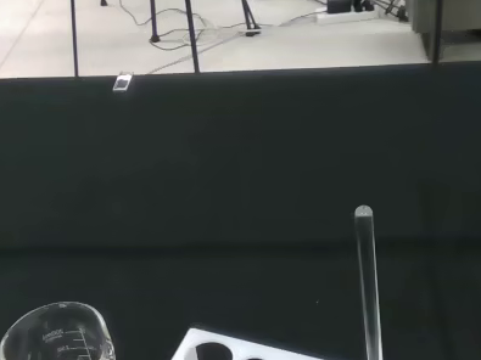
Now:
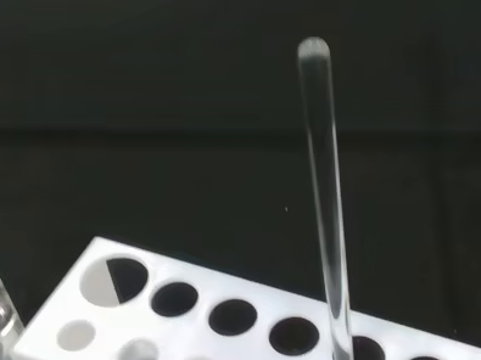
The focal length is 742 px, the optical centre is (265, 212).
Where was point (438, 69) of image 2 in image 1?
[428, 185]
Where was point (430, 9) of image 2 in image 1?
[418, 135]
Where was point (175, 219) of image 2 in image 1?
[231, 312]
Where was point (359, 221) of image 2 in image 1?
hidden
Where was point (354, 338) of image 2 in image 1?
out of view
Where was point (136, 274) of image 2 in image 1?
[219, 354]
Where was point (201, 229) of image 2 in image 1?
[252, 319]
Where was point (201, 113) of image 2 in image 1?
[242, 227]
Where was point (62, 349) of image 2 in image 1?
out of view
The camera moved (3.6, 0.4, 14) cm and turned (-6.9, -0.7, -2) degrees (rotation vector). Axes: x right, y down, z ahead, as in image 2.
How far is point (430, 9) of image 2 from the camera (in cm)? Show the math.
Match in image 1: (418, 135)
Lens distortion: small
With the camera's turn undone = (418, 135) rotated by (6.9, 0.7, 2) degrees = (435, 49)
Parallax in y = 49 - 9 = 40 px
Pixels from centre = 49 - 212 = -163 px
Depth = (focal length · move down - pixels from centre · move ahead) / parallax = (742 · 0.4 - (-163) · 14) / 40 = (296.8 - (-2282)) / 40 = 2578.8 / 40 = 64.5 cm
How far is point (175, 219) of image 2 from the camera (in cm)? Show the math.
Match in image 1: (231, 312)
Lens distortion: small
With the camera's turn undone = (231, 312) rotated by (6.9, 0.7, 2) degrees = (238, 221)
Parallax in x = 238 - 175 = 63 px
Pixels from centre = 238 - 265 = -27 px
Depth = (focal length · move right - pixels from centre · move ahead) / parallax = (742 · 3.6 - (-27) · 14) / 63 = (2671.2 - (-378)) / 63 = 3049.2 / 63 = 48.4 cm
